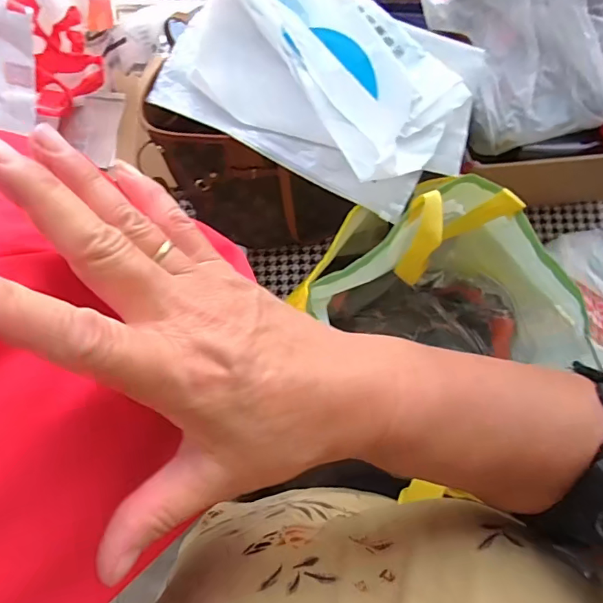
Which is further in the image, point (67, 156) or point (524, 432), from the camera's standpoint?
point (524, 432)

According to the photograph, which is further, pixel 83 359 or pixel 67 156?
pixel 67 156

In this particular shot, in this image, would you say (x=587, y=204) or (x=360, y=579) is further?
(x=587, y=204)

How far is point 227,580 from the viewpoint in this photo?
0.757 ft

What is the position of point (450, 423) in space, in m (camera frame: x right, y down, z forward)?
(0.061, 0.052, 0.197)

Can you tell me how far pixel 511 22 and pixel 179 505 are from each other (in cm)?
70.0

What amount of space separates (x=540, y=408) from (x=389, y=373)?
0.078 metres

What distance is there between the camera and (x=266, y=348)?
16.9 cm

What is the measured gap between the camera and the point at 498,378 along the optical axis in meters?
0.219

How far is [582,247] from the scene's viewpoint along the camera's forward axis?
730 millimetres

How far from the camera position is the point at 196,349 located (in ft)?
0.511

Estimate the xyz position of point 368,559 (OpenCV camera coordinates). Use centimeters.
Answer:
(3.4, 13.5, 23.6)

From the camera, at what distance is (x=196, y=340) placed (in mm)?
157

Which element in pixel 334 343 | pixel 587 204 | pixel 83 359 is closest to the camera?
pixel 83 359

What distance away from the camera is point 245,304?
7.06 inches

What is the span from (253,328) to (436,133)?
42.6cm

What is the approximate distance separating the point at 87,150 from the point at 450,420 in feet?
2.105

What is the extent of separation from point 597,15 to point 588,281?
342mm

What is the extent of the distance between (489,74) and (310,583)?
640 mm

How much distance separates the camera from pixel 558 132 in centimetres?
65.1

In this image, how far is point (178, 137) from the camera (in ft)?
1.695

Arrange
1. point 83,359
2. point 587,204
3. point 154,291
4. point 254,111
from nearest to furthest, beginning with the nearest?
point 83,359
point 154,291
point 254,111
point 587,204

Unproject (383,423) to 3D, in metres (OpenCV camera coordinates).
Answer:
(0.032, 0.050, 0.185)
